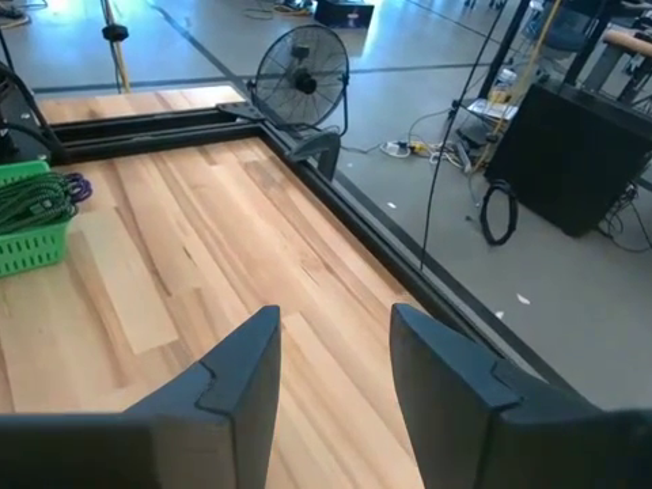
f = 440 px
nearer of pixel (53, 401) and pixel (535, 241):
Pixel (53, 401).
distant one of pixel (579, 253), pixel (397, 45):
Pixel (397, 45).
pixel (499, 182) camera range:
2.11 metres.
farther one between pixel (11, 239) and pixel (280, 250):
Pixel (280, 250).
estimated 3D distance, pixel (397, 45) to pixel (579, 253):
2.81 metres.
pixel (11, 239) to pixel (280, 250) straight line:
0.27 metres.
